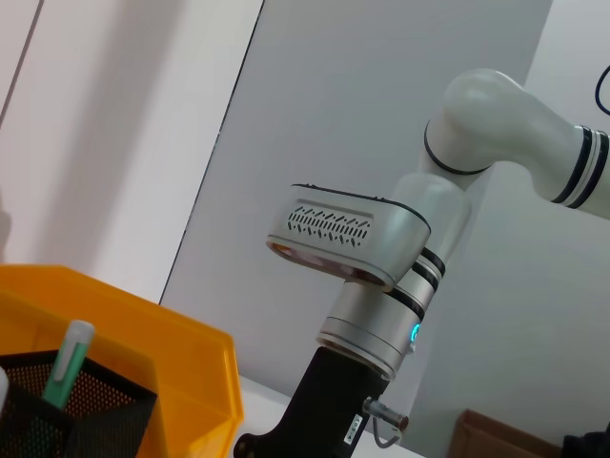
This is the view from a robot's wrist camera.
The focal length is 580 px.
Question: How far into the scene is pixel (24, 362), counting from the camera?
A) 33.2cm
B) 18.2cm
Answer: A

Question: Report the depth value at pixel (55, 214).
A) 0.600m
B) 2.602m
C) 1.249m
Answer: A

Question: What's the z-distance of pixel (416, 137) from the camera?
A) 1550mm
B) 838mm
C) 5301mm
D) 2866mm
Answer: B

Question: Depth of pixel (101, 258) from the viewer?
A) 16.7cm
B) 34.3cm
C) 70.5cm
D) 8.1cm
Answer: C

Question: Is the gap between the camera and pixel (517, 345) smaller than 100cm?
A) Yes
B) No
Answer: B

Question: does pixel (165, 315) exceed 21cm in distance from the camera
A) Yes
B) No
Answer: A

